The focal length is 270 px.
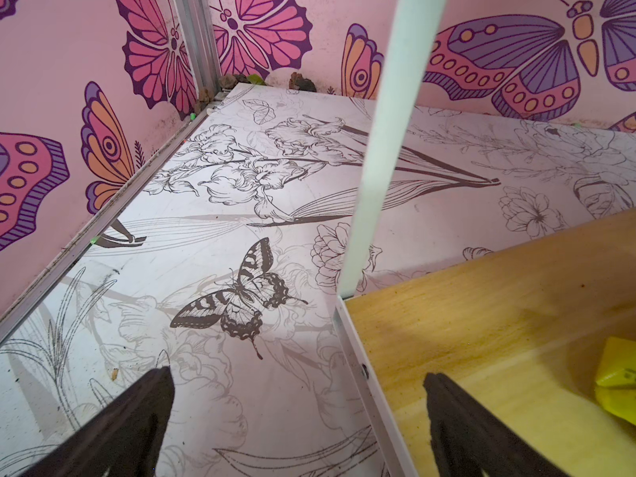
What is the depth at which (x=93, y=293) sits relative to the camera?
18.3cm

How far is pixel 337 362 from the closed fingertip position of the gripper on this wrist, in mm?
77

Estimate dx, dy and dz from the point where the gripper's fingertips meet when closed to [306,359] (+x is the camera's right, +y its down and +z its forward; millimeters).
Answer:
(-1, 21, 71)

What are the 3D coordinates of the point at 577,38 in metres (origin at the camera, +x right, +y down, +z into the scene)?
(0.282, -0.204, 0.310)

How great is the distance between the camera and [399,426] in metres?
0.12

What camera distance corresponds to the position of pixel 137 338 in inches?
6.53

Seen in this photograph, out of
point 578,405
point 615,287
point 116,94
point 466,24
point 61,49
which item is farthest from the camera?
point 466,24

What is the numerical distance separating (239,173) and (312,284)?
14.2 cm

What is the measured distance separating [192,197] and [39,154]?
137 mm

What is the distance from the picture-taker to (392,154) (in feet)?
0.28

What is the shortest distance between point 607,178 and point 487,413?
0.34 metres

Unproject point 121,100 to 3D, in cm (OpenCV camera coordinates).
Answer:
(-22.7, -15.0, 29.1)

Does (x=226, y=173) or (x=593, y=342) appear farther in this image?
(x=226, y=173)

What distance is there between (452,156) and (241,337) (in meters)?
0.27

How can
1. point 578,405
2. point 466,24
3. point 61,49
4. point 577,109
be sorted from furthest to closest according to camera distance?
1. point 577,109
2. point 466,24
3. point 61,49
4. point 578,405

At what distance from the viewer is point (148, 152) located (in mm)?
348

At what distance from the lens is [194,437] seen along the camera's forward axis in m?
0.14

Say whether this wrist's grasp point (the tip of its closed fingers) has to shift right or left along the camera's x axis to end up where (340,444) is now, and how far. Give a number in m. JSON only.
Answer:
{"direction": "right", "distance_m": 0.018}

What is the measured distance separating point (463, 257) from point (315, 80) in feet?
1.05

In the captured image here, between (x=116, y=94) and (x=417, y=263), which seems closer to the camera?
(x=417, y=263)

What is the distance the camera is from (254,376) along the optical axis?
0.16 metres

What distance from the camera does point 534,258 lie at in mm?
178

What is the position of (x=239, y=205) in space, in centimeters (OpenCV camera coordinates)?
(-7.3, -2.9, 24.2)

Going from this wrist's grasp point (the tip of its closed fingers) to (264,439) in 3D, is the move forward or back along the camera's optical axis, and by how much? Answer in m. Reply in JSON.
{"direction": "forward", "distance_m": 0.045}

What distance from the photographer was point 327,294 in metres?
0.19

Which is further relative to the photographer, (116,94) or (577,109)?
(577,109)

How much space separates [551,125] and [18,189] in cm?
56.9
